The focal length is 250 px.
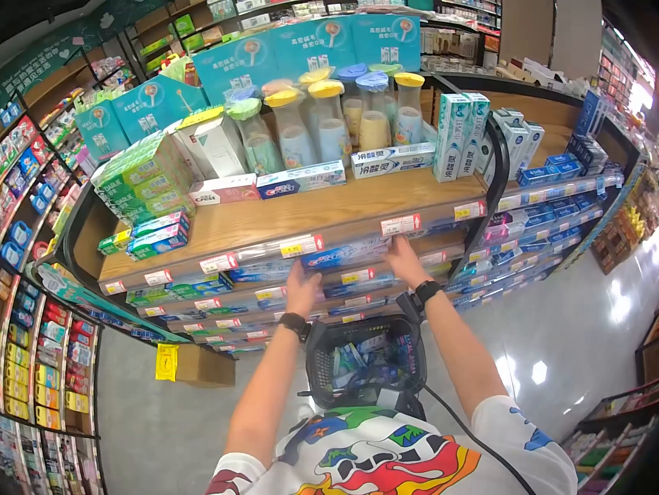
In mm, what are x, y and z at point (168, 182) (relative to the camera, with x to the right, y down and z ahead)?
(-388, -161, 511)

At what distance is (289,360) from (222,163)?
48.2 cm

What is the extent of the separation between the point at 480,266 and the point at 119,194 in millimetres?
1308

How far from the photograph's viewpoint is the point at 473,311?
1420mm

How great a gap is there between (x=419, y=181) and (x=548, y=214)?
0.70 m

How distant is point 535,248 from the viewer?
37.74 inches

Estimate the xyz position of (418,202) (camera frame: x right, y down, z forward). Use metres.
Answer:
(0.205, -0.104, 0.552)

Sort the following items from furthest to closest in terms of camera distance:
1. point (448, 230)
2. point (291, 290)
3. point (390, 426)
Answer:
1. point (448, 230)
2. point (291, 290)
3. point (390, 426)

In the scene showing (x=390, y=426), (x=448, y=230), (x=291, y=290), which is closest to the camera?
(x=390, y=426)

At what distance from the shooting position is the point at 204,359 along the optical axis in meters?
1.24

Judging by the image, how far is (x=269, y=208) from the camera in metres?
0.60

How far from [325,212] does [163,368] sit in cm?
127.0

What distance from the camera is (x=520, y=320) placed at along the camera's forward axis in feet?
4.12

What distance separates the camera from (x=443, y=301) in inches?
18.31

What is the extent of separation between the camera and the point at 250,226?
57.9 cm

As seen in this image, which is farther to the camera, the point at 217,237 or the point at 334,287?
the point at 334,287

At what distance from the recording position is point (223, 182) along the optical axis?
0.60 m

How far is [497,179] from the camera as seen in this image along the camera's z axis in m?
0.48

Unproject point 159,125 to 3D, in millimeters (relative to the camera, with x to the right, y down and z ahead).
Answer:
(-521, -384, 590)

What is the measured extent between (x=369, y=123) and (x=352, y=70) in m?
0.15

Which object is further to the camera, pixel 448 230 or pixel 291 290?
pixel 448 230

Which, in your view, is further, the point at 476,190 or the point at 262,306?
the point at 262,306

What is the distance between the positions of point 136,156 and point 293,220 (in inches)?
17.38
